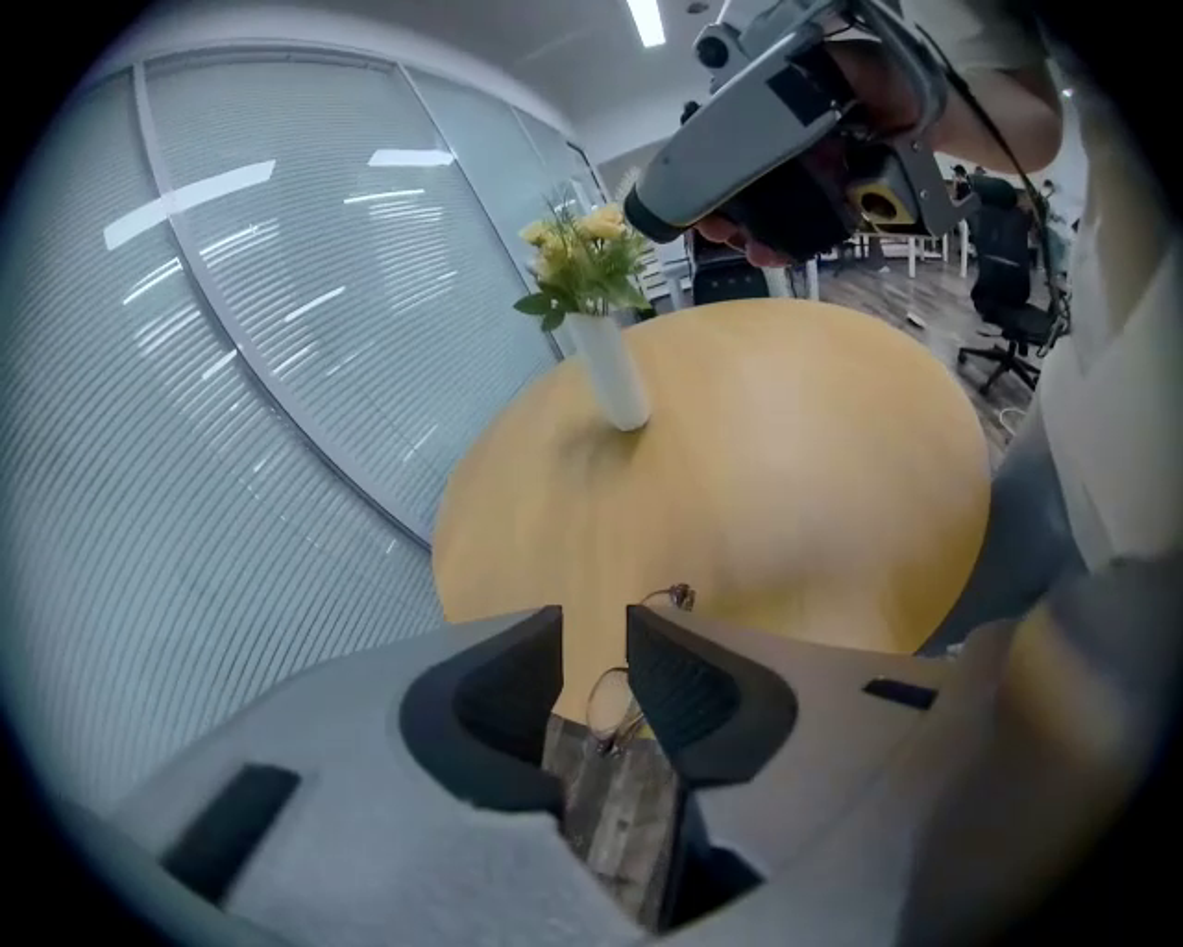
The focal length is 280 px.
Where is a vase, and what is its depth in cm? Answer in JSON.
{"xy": [597, 337], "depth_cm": 33.3}
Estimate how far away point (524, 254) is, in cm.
110.2
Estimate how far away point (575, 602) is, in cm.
26.6
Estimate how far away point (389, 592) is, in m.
0.558
